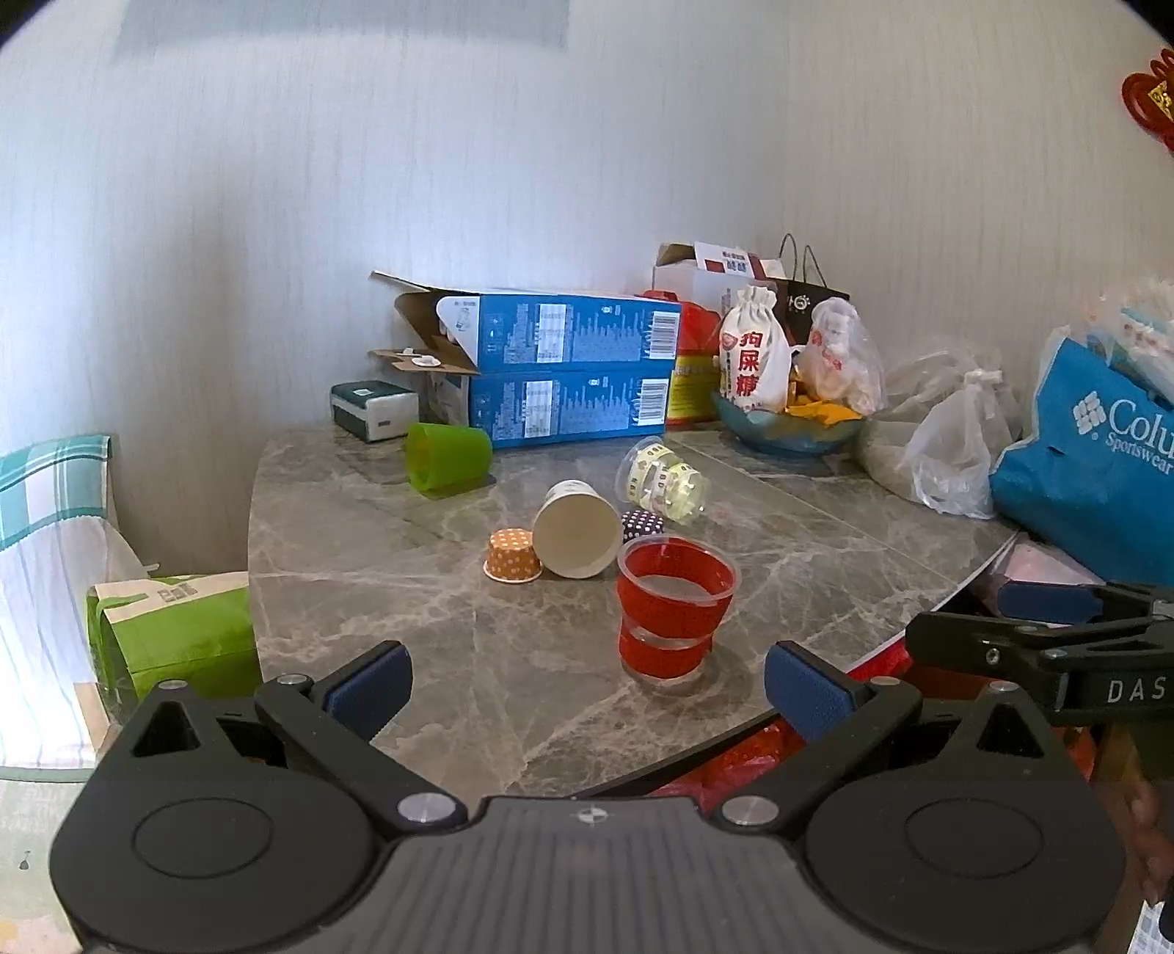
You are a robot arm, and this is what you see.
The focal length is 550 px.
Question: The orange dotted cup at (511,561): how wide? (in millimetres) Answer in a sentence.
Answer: From the image, the width of the orange dotted cup at (511,561) is estimated at 40 millimetres.

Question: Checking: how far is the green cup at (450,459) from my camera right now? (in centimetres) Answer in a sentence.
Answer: Seen from the camera, the green cup at (450,459) lies at a depth of 57.8 centimetres.

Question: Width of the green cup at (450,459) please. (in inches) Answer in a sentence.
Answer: A gripper closing on the green cup at (450,459) needs an opening of about 3.8 inches.

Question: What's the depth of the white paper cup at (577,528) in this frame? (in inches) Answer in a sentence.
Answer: Looking through the camera, the white paper cup at (577,528) is about 17.0 inches away.

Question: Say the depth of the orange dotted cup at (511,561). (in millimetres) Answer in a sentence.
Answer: The orange dotted cup at (511,561) appears at a camera distance of 431 millimetres.

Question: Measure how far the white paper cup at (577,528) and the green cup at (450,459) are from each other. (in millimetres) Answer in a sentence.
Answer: Measured point to point, the white paper cup at (577,528) and the green cup at (450,459) are 214 millimetres apart.

